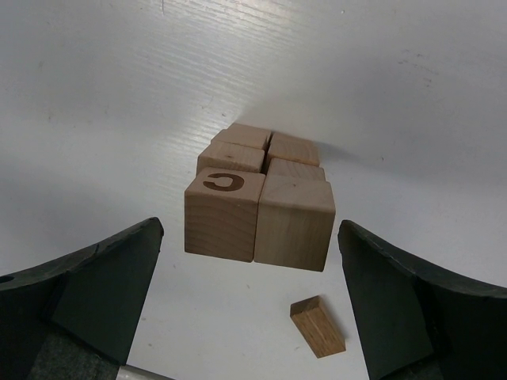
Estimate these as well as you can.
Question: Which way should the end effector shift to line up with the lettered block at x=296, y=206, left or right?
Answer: Right, as far as I can tell.

